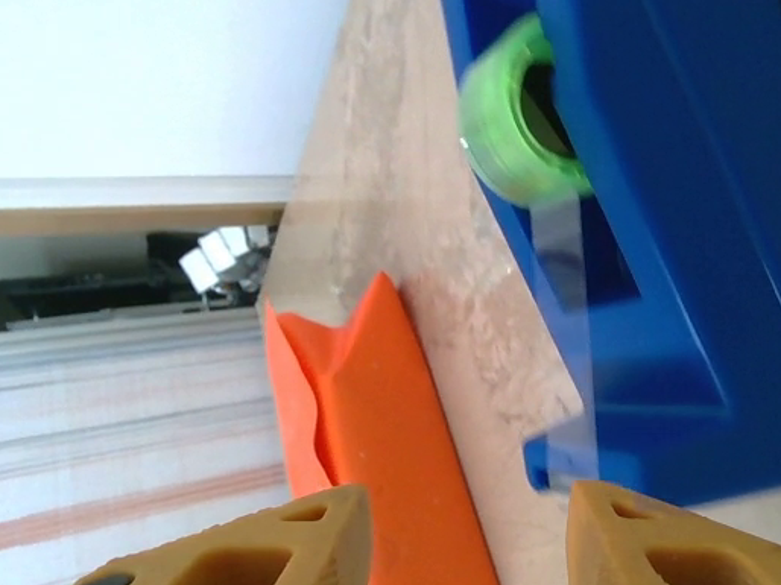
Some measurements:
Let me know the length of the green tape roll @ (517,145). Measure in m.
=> Maybe 0.036 m.
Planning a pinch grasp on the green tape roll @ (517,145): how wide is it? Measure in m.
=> Something like 0.021 m.
